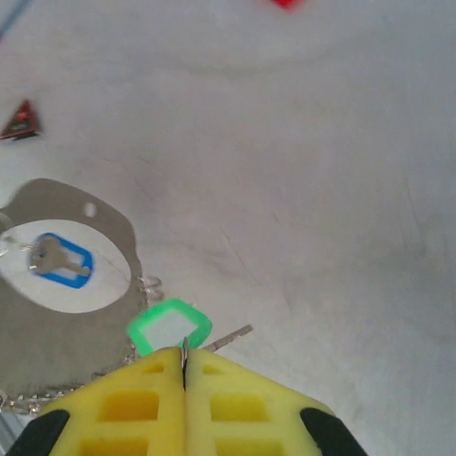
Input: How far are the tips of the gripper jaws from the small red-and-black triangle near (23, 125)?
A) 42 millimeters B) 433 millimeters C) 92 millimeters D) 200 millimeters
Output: B
